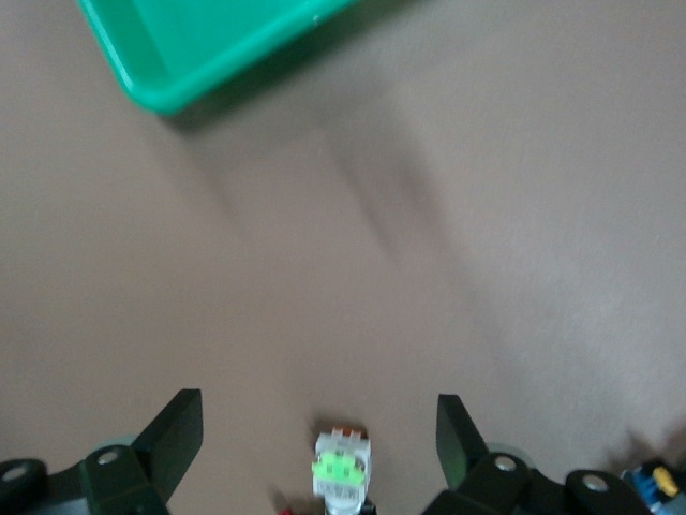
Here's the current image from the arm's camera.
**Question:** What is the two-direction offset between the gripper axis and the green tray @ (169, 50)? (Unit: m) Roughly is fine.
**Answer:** 0.10 metres to the left / 0.18 metres up

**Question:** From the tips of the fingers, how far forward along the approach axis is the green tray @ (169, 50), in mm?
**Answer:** ~108 millimetres

